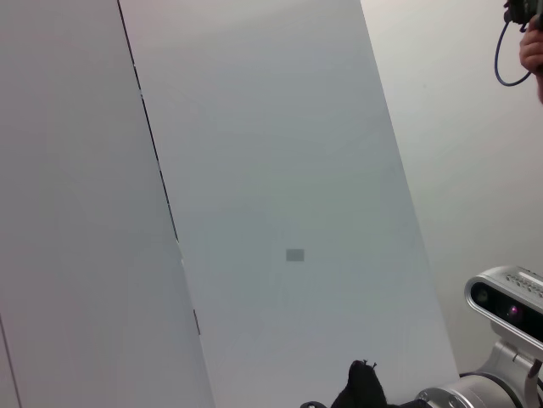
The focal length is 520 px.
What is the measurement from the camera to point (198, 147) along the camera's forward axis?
35.09 inches

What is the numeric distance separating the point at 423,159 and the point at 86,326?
1.131 m

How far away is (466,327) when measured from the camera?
148.7cm

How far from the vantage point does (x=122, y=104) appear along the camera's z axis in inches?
33.55

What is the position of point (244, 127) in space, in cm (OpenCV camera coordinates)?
(-3.6, -13.2, 86.7)

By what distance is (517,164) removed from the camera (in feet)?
4.691

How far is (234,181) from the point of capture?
0.876 metres

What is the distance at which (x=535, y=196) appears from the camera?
142.0cm

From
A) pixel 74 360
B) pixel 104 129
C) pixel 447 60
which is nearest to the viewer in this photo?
pixel 74 360

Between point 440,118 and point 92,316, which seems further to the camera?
point 440,118

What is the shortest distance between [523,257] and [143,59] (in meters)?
1.133

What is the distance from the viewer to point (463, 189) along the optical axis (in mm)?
1478

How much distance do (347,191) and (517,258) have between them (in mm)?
851

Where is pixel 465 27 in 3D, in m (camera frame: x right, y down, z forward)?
(0.557, -0.500, 1.459)

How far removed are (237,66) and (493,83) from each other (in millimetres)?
893

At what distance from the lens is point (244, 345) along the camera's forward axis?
880 mm

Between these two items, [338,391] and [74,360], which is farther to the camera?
[338,391]

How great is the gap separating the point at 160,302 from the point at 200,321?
108 mm

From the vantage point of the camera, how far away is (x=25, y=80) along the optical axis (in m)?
0.654

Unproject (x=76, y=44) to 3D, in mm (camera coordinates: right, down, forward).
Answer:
(-280, -240, 774)

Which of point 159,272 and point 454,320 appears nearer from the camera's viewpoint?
point 159,272

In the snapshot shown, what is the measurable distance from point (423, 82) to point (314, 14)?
76.1 centimetres

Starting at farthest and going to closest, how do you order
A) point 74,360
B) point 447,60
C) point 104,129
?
point 447,60
point 104,129
point 74,360
